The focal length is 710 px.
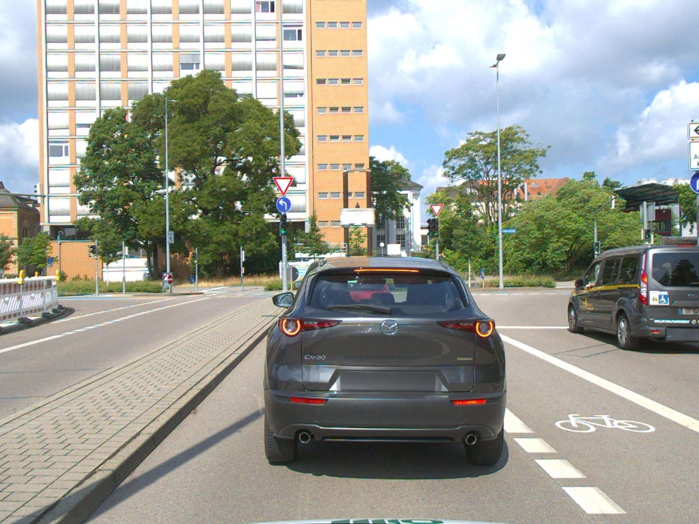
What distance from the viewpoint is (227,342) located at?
12101 mm

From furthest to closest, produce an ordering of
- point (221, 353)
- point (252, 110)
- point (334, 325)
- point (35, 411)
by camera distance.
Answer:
point (252, 110)
point (221, 353)
point (35, 411)
point (334, 325)

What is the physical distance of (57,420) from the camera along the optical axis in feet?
19.7

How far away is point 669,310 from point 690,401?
4.53m

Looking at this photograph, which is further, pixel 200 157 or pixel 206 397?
pixel 200 157

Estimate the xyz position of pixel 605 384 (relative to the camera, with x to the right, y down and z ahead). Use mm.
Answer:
(3236, 1475, 8939)

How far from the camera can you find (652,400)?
783 centimetres

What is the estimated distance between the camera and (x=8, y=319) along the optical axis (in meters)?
17.7

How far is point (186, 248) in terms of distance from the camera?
65310mm

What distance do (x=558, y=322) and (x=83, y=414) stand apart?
14.0m

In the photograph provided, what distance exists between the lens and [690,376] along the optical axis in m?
9.60

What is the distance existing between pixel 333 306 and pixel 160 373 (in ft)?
15.3

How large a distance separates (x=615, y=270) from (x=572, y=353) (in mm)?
2631

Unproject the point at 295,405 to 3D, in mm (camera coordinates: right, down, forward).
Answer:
(-364, 915, 4719)

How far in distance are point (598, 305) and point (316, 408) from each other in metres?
10.9

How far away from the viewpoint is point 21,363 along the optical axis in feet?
37.0

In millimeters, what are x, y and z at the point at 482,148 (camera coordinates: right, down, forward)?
(14807, -12153, 78845)

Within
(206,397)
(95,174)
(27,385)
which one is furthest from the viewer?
(95,174)

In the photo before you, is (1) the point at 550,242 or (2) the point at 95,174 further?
(2) the point at 95,174

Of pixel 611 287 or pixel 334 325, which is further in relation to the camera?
pixel 611 287

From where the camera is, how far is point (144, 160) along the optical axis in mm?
63675

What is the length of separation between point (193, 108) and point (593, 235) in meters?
36.8

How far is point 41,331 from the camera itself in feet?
56.6
